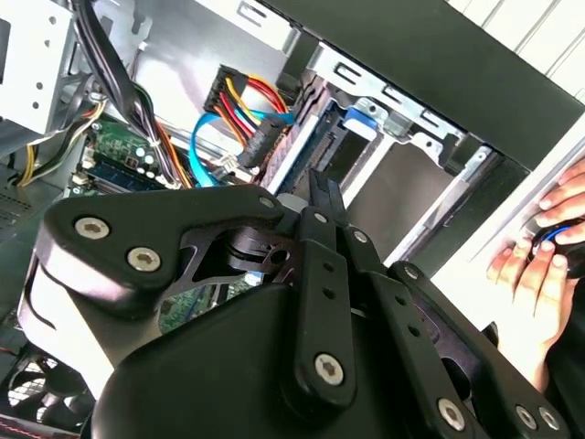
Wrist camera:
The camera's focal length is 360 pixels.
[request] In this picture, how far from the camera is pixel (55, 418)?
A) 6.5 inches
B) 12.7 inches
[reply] B)
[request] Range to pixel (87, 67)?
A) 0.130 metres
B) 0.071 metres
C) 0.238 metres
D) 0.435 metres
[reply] C)
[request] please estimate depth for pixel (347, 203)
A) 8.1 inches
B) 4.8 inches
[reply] A)
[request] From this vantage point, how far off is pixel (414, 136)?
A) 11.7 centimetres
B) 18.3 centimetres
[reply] B)
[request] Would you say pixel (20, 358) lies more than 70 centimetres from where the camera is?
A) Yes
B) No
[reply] B)
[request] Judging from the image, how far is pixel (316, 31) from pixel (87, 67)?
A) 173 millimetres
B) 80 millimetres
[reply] A)
